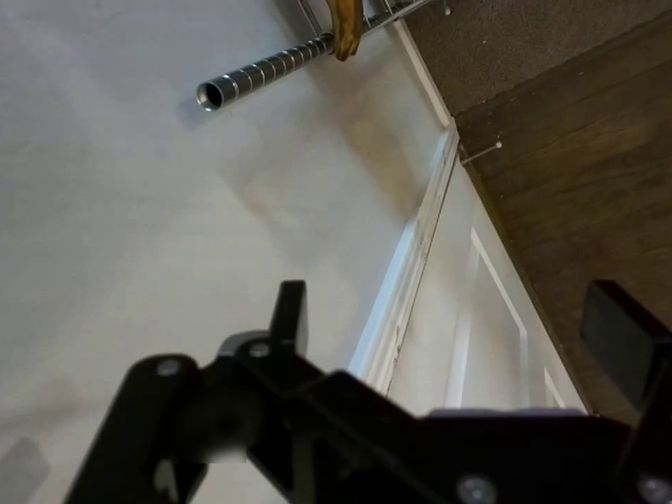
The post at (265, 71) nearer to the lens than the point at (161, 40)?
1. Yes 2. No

2. No

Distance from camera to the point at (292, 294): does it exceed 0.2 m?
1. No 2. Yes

1. No

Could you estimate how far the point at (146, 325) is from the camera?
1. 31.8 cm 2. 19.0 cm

1. 31.8 cm

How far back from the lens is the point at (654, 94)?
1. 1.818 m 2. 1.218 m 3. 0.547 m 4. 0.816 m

2. 1.218 m

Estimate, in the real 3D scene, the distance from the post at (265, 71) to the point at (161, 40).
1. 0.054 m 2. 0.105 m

2. 0.105 m

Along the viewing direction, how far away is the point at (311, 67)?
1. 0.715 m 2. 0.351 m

1. 0.715 m

